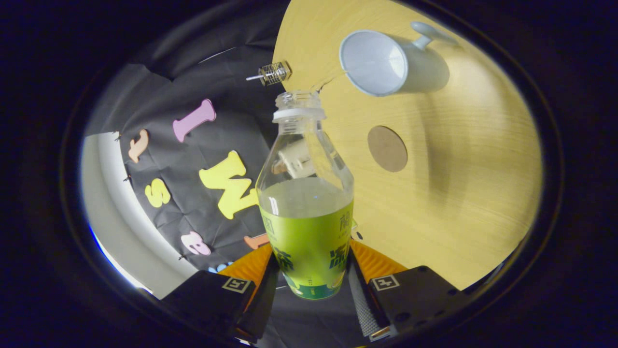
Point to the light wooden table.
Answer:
(458, 193)

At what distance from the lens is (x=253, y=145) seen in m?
0.673

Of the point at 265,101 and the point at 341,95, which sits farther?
the point at 265,101

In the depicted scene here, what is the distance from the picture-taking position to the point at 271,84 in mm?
611

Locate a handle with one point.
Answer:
(422, 42)

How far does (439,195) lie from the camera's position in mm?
196

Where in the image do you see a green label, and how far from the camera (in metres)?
(308,227), 0.078 metres

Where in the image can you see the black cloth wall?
[183,159]

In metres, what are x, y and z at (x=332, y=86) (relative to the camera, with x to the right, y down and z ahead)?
(0.052, -0.280, 0.347)

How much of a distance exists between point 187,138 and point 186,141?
1.8 cm

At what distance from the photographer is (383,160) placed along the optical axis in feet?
1.136

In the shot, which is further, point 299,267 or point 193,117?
point 193,117

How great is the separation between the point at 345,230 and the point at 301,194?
0.040m

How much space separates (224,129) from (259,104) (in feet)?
0.709

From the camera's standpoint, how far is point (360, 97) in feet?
0.913

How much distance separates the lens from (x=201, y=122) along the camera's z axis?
0.572m

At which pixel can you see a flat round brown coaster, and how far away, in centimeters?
[387, 148], 30.4 centimeters

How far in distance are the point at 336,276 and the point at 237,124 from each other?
74.9 cm

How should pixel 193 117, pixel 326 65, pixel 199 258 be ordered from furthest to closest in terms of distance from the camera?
1. pixel 199 258
2. pixel 193 117
3. pixel 326 65

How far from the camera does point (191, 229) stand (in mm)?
667

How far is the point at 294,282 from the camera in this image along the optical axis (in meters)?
0.099

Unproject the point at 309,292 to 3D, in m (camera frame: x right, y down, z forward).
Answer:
(-0.003, 0.113, 0.097)

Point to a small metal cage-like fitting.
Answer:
(272, 73)
